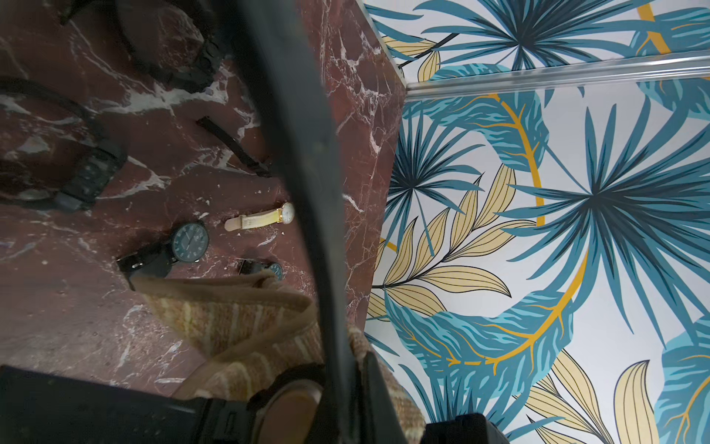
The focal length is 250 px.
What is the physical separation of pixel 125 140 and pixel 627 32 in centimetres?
80.0

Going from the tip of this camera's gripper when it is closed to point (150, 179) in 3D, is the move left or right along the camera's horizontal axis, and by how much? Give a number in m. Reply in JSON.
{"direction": "left", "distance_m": 0.191}

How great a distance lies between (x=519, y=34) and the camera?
518 mm

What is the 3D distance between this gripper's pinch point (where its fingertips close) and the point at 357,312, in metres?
0.588

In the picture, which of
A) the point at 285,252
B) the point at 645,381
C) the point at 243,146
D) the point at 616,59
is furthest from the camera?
the point at 616,59

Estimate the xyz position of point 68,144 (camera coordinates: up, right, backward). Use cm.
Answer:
(5.5, -21.6, -18.8)

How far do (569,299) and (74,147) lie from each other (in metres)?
0.803

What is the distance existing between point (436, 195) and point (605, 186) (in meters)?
0.353

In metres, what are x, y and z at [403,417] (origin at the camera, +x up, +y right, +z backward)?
(-0.086, 0.023, -0.116)

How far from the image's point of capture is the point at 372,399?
2.76 inches

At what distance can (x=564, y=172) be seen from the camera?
0.574 metres

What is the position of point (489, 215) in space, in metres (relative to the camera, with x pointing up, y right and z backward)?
(0.013, 0.349, -0.640)

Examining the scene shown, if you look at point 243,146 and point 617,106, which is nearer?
point 243,146

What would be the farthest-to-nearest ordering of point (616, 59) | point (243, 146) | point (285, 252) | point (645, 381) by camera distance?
point (616, 59), point (645, 381), point (285, 252), point (243, 146)

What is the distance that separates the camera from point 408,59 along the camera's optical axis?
0.646 metres

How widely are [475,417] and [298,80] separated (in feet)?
0.595

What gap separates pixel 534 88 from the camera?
0.621m

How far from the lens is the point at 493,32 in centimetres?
52.5

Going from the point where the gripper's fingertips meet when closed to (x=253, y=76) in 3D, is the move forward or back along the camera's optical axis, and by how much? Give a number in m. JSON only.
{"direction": "back", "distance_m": 0.051}

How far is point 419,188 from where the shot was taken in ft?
2.425

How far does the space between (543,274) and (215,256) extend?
666mm

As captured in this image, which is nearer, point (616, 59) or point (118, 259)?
point (118, 259)

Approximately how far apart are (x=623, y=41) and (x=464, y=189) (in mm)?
387

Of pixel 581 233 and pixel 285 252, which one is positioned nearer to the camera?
pixel 285 252

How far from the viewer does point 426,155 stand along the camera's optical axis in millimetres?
738

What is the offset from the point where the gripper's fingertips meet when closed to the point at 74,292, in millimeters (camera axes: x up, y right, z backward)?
(-4, -228, -107)

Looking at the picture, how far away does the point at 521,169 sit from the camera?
617mm
